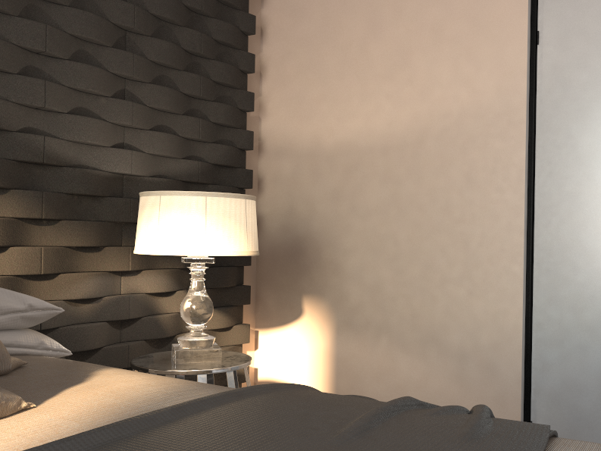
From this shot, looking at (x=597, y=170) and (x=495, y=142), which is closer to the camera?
(x=597, y=170)

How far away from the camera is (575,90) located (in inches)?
109

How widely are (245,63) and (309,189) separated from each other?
2.35ft

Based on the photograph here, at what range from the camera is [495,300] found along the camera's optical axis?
9.53ft

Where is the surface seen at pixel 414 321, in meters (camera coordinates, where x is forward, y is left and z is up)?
(3.13, -0.54, -0.45)

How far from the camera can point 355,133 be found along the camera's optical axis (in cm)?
335

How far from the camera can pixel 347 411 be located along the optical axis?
1.22m

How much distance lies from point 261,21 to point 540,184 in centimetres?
178

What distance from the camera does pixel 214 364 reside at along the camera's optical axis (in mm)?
2507

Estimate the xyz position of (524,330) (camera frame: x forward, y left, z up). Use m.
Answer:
(2.85, -0.99, -0.47)

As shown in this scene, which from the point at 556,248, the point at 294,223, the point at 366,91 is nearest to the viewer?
the point at 556,248

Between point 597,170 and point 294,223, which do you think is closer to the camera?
point 597,170

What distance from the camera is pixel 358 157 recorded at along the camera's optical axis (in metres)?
3.33

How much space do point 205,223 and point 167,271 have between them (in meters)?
0.68

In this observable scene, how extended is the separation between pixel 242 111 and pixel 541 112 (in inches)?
58.9

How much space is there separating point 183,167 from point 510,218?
58.6 inches

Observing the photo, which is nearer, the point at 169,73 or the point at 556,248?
the point at 556,248

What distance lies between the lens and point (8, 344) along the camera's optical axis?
1.89 m

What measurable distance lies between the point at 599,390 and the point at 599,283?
17.8 inches

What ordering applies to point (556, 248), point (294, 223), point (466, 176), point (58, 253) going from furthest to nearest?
point (294, 223) → point (466, 176) → point (556, 248) → point (58, 253)

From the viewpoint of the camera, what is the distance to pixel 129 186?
2886 millimetres

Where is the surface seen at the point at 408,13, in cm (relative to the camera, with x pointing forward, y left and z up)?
(320, -52, 102)

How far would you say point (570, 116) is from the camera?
279 centimetres
